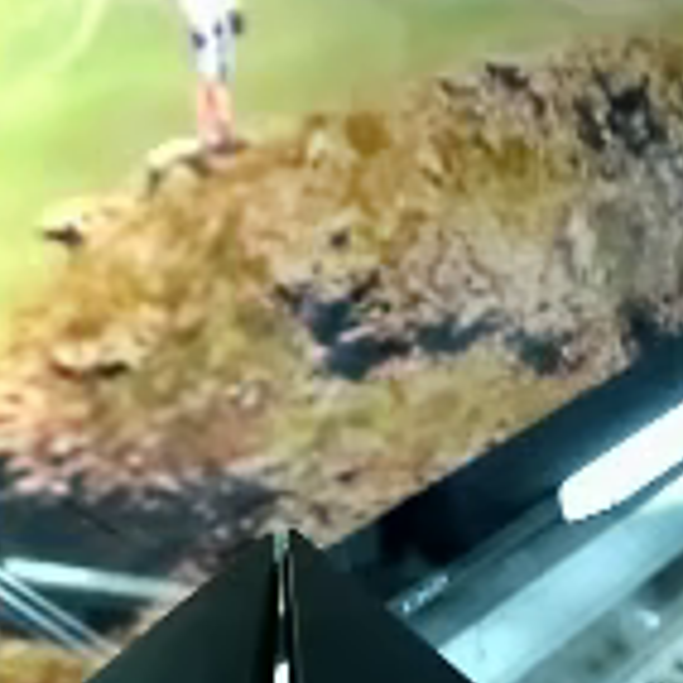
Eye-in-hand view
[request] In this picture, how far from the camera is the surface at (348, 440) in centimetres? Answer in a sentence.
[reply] That's 46.7 cm.
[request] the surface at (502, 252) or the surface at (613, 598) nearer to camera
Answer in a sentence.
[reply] Pretty sure it's the surface at (502, 252).
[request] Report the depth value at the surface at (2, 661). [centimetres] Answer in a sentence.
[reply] It's 38.0 cm away.
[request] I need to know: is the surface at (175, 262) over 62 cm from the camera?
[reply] No.
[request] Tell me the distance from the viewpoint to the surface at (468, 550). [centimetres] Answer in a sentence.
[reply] It's roughly 52.5 cm from the lens.
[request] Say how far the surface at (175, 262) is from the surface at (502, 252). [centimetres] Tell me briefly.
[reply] Close to 16.7 cm.
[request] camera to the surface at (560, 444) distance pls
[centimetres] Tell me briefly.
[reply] Roughly 55.6 cm.
